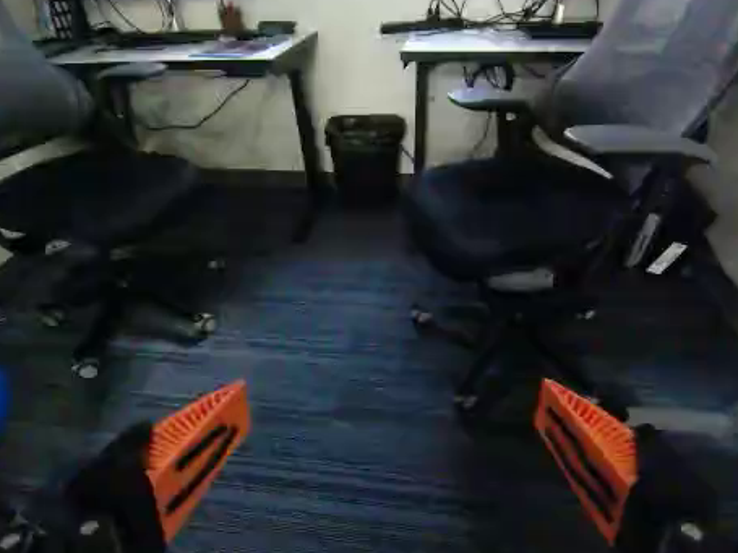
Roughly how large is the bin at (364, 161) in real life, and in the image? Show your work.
True size ≈ 41.9 cm
Edges: (364, 115), (364, 206)
Apparent size = 206 - 115 = 91 px
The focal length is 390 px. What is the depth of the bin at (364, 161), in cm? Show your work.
Distance from the camera = focal length * true size / apparent size = 390 * 41.9 / 91 = 179.6 cm
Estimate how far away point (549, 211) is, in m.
0.857
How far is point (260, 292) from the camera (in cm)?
151.6
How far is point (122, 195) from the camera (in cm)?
103.4
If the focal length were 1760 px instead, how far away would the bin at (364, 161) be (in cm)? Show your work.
Distance from the camera = focal length * true size / apparent size = 1760 * 41.9 / 91 = 810.4 cm
